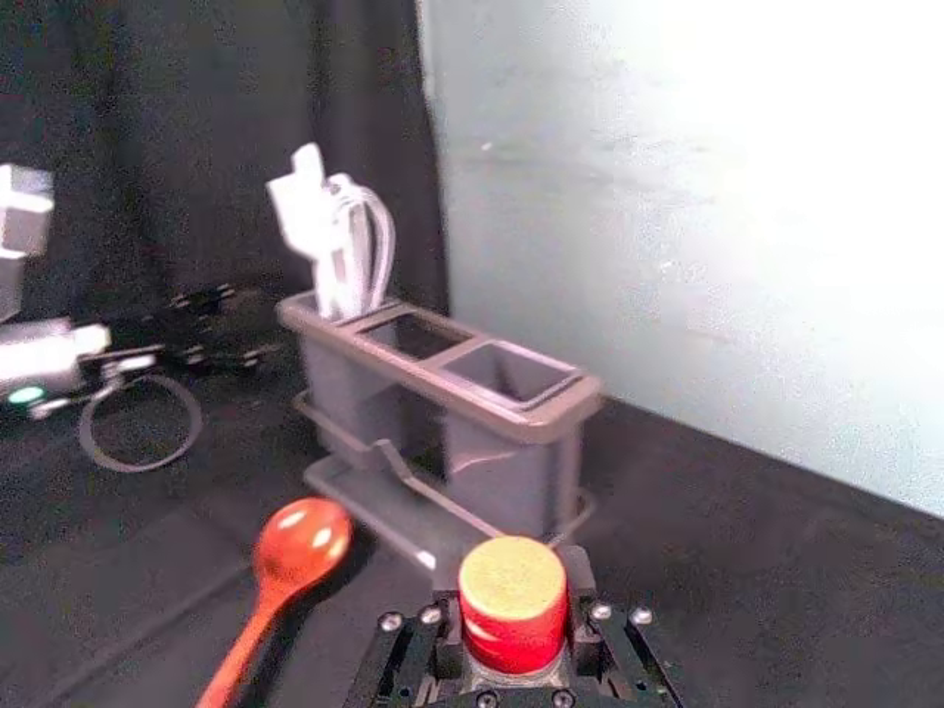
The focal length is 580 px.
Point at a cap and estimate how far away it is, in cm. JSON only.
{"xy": [515, 602], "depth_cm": 12.3}
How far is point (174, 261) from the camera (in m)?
0.91
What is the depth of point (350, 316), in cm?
39.0
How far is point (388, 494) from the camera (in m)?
0.46
